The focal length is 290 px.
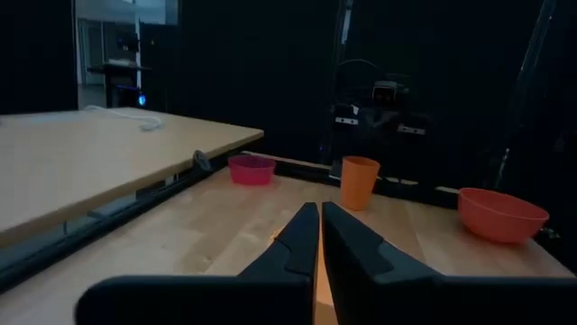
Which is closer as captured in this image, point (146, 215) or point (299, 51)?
point (146, 215)

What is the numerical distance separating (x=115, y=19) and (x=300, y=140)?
3652 millimetres

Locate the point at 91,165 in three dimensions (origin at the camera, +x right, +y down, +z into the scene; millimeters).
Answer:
(-426, 1, 619)

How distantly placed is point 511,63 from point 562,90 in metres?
0.349

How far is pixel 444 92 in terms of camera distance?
114.8 cm

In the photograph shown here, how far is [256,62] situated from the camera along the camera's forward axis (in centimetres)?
132.3

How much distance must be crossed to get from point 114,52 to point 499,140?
3962 millimetres

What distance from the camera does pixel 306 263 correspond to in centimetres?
6.3

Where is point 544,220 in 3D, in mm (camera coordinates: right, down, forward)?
(456, 99, 518)

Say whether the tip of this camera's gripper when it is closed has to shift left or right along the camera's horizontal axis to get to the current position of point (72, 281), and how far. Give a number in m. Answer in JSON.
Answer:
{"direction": "left", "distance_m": 0.256}

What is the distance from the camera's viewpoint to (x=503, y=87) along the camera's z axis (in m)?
1.101

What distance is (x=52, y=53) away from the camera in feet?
6.234

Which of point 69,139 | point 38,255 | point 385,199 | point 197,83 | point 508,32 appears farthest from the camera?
point 197,83

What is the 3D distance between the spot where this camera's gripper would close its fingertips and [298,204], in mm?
506

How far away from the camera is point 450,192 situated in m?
0.756

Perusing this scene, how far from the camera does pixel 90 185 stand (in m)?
0.525

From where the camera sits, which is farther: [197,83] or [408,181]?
[197,83]

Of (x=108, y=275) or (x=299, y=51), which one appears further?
(x=299, y=51)

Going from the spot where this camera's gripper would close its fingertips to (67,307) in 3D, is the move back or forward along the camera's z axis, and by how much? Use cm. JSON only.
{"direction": "forward", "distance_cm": 18.0}

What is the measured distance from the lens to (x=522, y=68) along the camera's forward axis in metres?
1.089

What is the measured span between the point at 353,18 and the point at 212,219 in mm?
1072

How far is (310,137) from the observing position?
1.305m

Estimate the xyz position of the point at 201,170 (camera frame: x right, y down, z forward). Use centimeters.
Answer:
(-21.1, 1.2, 69.0)

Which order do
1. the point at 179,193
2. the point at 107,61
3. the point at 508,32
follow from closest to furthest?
the point at 179,193, the point at 508,32, the point at 107,61

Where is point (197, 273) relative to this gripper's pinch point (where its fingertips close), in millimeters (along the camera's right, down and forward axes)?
(-126, 117, 254)

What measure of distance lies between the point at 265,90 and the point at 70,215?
1.003 m

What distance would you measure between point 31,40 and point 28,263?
2116mm
